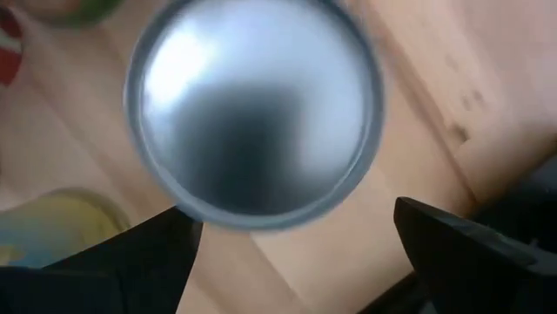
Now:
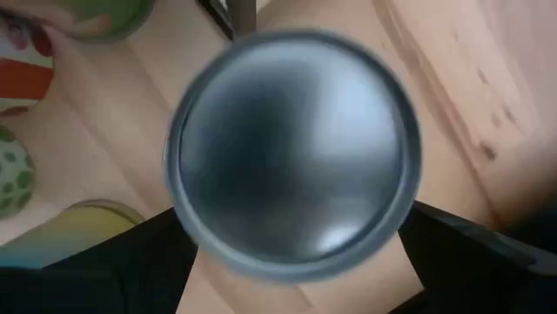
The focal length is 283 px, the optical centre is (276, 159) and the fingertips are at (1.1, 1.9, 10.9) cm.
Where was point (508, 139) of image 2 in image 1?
[479, 121]
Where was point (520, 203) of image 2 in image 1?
[493, 182]
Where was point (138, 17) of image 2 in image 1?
[111, 2]
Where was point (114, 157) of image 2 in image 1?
[87, 145]
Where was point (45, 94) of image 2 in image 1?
[13, 81]
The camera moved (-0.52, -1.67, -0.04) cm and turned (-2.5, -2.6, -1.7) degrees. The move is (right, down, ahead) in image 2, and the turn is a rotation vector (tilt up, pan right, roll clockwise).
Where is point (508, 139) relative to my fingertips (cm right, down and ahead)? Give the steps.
Match in image 1: (479, 121)
Lens distortion: small
With the camera's turn undone = (479, 121) rotated by (2.5, 2.6, 1.7) degrees = (502, 113)
Parallax in y = 113 − 139 = -26 px
Pixels from centre = 113 − 159 = -46 px
Depth = (focal length × move down − pixels from centre × move ahead) ÷ parallax = (283 × (-1.67) − (-46) × (-0.04)) ÷ (-26) = (-472.61 − 1.84) ÷ (-26) = -474.45 ÷ (-26) = 18.2 cm
Right of the camera ≈ 15.1 cm
Down from the camera ≈ -1.3 cm
Offset = (right, down, depth) − fingertips = (15.1, -1.3, 18.2) − (1.1, 1.9, 10.9) = (14.0, -3.2, 7.3) cm
Between the fingers? no
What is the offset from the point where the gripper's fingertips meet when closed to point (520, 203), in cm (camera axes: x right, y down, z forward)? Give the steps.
Match in image 1: (493, 182)
Lens distortion: small
With the camera's turn undone = (493, 182) rotated by (2.5, 2.6, 1.7) degrees = (513, 177)
Parallax in y = 177 − 203 = -26 px
Pixels from centre = 177 − 159 = 18 px
Depth = (focal length × move down − pixels from centre × move ahead) ÷ parallax = (283 × (-1.67) − 18 × (-0.04)) ÷ (-26) = (-472.61 − (-0.72)) ÷ (-26) = -471.89 ÷ (-26) = 18.1 cm
Right of the camera ≈ 15.8 cm
Down from the camera ≈ 2.9 cm
Offset = (right, down, depth) − fingertips = (15.8, 2.9, 18.1) − (1.1, 1.9, 10.9) = (14.7, 1.0, 7.2) cm
Between the fingers? no
